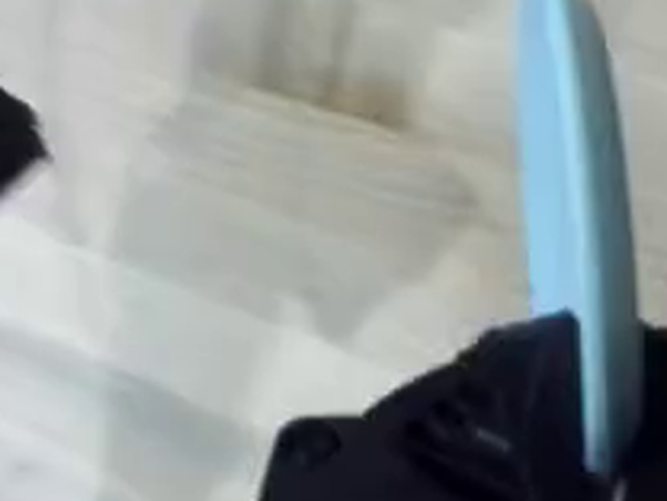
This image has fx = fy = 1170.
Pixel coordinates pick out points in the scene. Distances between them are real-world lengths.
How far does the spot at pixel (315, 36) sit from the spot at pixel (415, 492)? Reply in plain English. That's roughly 37 centimeters.
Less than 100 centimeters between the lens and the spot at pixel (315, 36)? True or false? True.
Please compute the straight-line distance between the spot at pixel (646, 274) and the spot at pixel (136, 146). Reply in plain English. roughly 25 centimeters
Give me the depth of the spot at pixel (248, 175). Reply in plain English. Somewhere near 51 centimeters.
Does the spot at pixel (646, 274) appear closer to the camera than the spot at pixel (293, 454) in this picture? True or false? False.
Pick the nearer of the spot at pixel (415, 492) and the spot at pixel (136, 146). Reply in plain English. The spot at pixel (415, 492), by the look of it.
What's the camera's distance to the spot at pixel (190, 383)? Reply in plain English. The depth is 53 centimeters.
